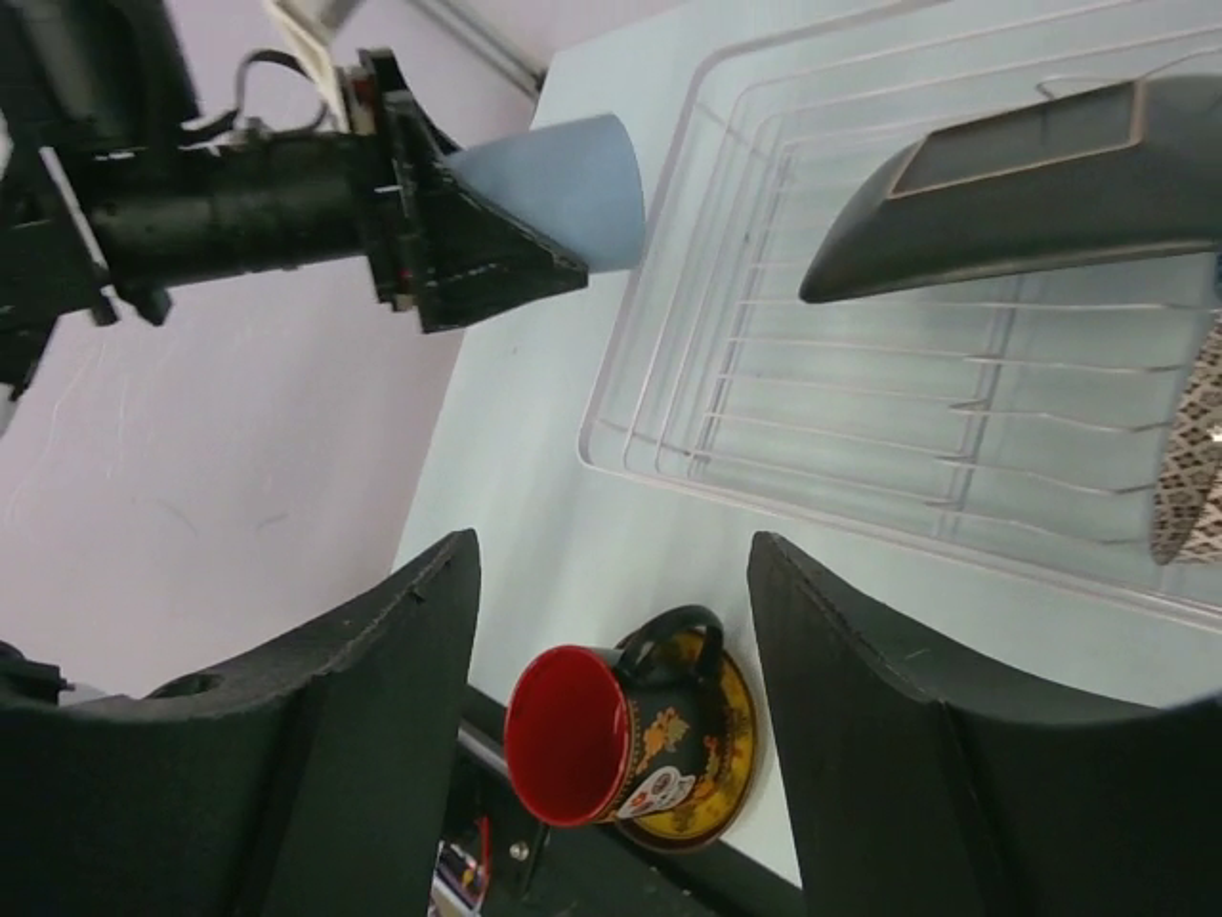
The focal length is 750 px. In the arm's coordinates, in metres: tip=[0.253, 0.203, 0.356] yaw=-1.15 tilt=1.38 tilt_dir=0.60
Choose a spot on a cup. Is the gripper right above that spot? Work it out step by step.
Cup: at (579, 705)
Going straight down, the gripper lands at: (1066, 696)
Gap right in the image: about -0.273 m
Gap up in the image: about 0.010 m
Image right, in the arm's axes = (cos(yaw), sin(yaw)) = (cos(-1.15), sin(-1.15)) = (0.408, -0.913)
Image up, in the arm's axes = (-sin(yaw), cos(yaw)) = (0.913, 0.408)
Move = gap right * image right + gap up * image up = -0.273 * (0.408, -0.913) + 0.010 * (0.913, 0.408) = (-0.102, 0.253) m
Goal = tip + move = (0.253, 0.203) + (-0.102, 0.253) = (0.151, 0.456) m
Distance to move = sqrt((-0.102)^2 + 0.253^2) = 0.273 m
Lined up (within 0.02 m)? 0.273 >= 0.02, so no
